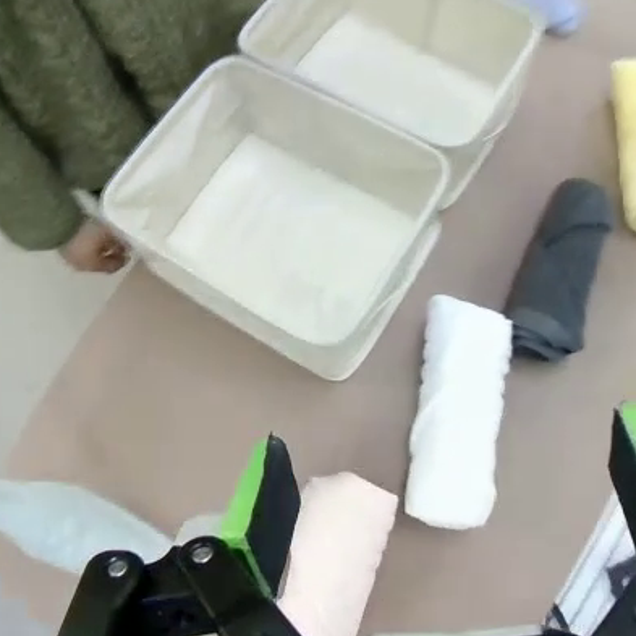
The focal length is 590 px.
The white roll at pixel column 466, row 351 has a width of 7.9 centimeters.
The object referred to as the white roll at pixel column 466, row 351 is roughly 21.1 centimeters long.
